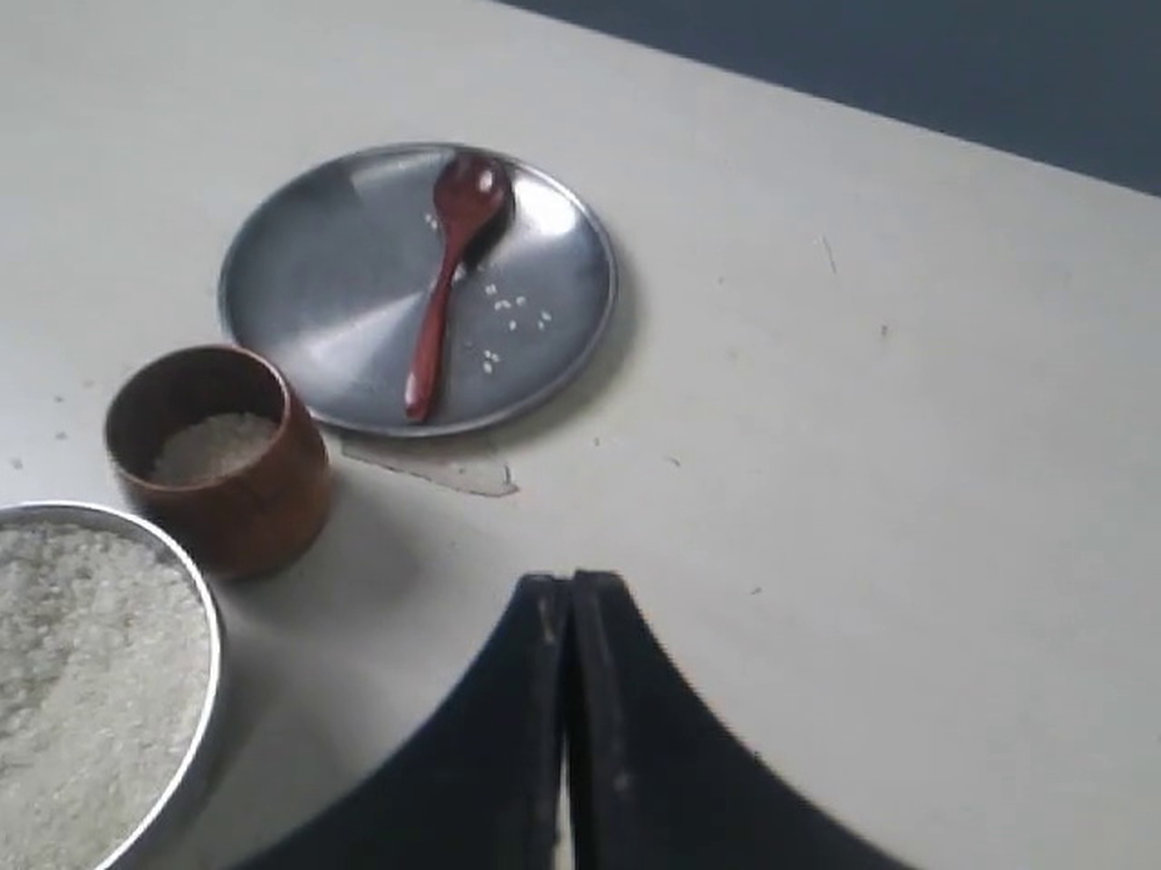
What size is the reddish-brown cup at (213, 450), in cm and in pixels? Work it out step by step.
True span ≈ 9.3 cm
Edges: (150, 362), (293, 559)
Span in the image = √((293 − 150)² + (559 − 362)²) = 243 px
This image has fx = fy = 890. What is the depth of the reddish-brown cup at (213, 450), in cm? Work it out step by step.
Depth = focal length × true span ÷ span in the image = 890 × 9.3 ÷ 243 = 34.1 cm
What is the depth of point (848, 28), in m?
0.56
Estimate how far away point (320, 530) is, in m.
0.38
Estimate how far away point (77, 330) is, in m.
0.44
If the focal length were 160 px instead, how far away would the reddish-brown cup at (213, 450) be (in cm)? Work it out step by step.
Depth = focal length × true span ÷ span in the image = 160 × 9.3 ÷ 243 = 6.1 cm
